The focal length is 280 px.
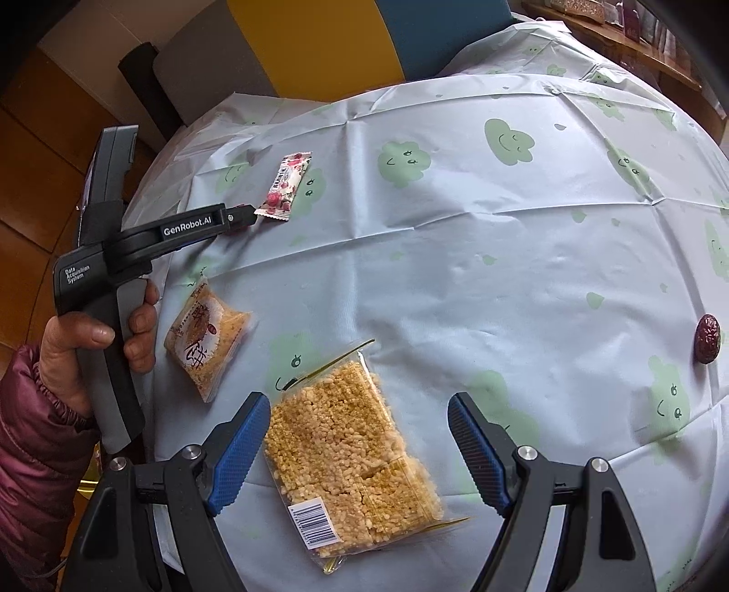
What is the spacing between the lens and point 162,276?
272mm

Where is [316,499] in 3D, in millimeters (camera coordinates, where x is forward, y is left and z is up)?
(118, 21, -91)

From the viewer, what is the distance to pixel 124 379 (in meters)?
0.134

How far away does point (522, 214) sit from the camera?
15.4 cm

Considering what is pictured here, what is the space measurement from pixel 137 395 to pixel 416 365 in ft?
0.619

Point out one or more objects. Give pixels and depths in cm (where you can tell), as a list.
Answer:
- orange pastry packet (205, 337): 17.8 cm
- red date (707, 339)

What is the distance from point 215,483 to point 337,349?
11.3cm

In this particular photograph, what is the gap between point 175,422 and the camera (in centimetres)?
19.0

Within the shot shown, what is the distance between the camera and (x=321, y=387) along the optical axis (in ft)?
0.473

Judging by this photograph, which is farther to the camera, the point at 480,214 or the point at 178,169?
the point at 178,169

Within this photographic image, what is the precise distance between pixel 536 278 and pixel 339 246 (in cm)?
13.3

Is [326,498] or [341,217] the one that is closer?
[326,498]

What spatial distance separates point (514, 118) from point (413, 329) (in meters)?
0.228

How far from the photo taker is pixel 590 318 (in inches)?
4.70

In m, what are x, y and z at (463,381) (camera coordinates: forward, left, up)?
(0.136, -0.055, -0.033)

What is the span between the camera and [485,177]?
0.172 m

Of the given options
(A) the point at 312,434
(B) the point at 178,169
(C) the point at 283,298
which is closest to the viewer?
(A) the point at 312,434

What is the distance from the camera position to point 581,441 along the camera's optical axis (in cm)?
10.0
